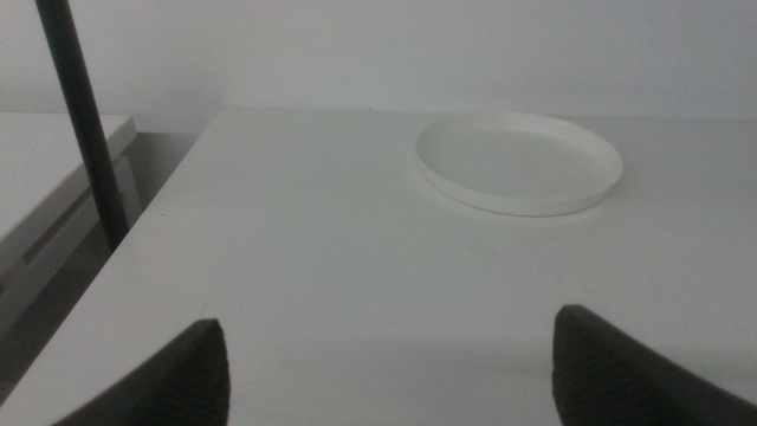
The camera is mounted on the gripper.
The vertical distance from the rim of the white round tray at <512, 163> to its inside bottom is 1.6 centimetres.
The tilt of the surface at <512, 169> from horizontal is 0°.
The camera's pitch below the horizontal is 32°.
